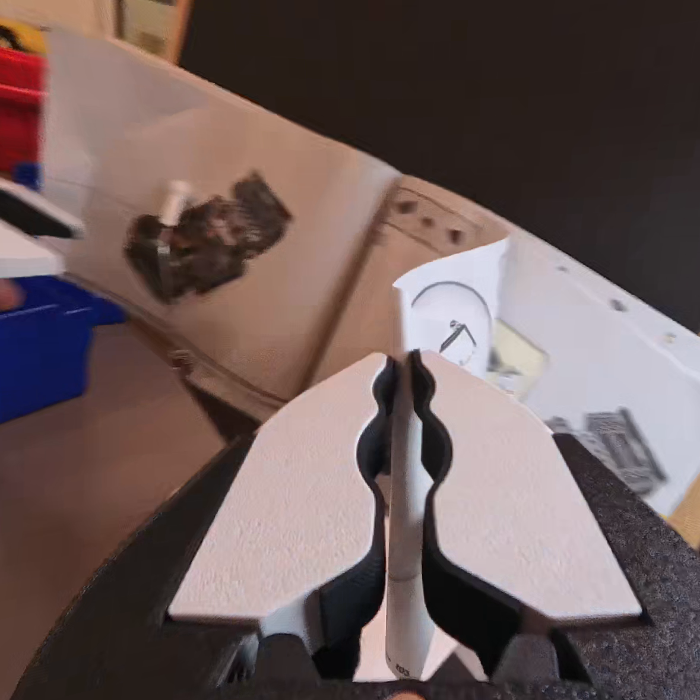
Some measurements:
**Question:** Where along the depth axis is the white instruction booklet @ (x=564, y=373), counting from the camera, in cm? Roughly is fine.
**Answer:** 19cm

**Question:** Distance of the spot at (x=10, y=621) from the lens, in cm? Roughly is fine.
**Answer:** 29cm

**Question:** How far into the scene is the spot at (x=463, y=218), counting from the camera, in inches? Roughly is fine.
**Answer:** 8in

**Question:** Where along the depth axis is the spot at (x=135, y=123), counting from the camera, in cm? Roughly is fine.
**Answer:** 27cm

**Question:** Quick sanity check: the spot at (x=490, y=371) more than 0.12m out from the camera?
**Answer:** Yes

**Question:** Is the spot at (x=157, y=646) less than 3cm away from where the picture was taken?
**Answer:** No

